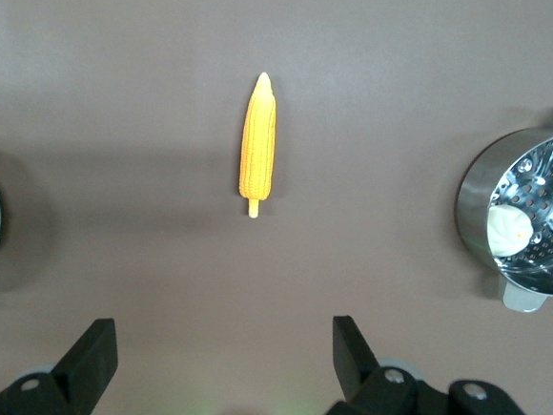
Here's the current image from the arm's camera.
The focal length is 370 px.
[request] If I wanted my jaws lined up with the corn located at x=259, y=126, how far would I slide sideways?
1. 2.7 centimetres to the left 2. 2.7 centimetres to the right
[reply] 2
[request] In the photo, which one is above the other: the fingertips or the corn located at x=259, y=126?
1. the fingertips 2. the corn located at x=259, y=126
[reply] 2
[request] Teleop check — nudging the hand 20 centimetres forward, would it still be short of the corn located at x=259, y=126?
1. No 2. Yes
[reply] 2
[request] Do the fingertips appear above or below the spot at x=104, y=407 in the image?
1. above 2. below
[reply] 1
